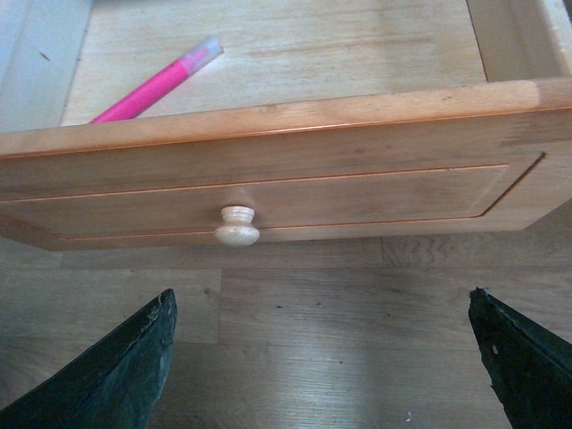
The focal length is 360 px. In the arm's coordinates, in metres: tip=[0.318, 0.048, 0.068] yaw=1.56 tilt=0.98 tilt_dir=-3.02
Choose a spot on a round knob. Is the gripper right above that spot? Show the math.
Round knob: at (237, 226)
Spot straight below the gripper: (347, 368)
Error right in the picture ≈ -0.048 m
Error up in the picture ≈ 0.054 m
Picture right, in the arm's axes = (cos(yaw), sin(yaw)) = (cos(1.56), sin(1.56)) = (0.011, 1.000)
Picture up, in the arm's axes = (-sin(yaw), cos(yaw)) = (-1.000, 0.011)
Move = error right * picture right + error up * picture up = -0.048 * (0.011, 1.000) + 0.054 * (-1.000, 0.011) = (-0.055, -0.047) m
New position = tip + move = (0.318, 0.048) + (-0.055, -0.047) = (0.263, 0.001) m
Distance to move = sqrt((-0.055)^2 + (-0.047)^2) = 0.072 m
Lined up (within 0.02 m)? 0.072 >= 0.02, so no
